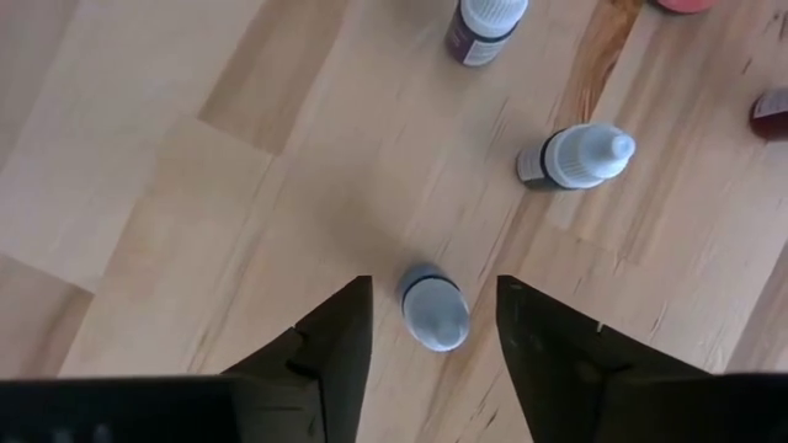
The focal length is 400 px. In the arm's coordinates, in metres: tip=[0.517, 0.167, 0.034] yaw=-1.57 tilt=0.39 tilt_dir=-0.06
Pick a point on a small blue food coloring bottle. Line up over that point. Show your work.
Small blue food coloring bottle: pixel (434, 307)
Going straight down, the gripper lands at: (439, 290)
Error right in the picture ≈ -0.002 m
Error up in the picture ≈ -0.003 m
Picture right, in the arm's axes = (cos(yaw), sin(yaw)) = (cos(-1.57), sin(-1.57)) = (0.001, -1.000)
Picture up, in the arm's axes = (-sin(yaw), cos(yaw)) = (1.000, 0.001)
Move = error right * picture right + error up * picture up = -0.002 * (0.001, -1.000) + (-0.003) * (1.000, 0.001) = (-0.003, 0.002) m
New position = tip + move = (0.517, 0.167) + (-0.003, 0.002) = (0.514, 0.169) m
Length of the move = sqrt((-0.003)^2 + 0.002^2) = 0.004 m
Lined up before moving (within 0.02 m)? 0.004 < 0.02, so yes
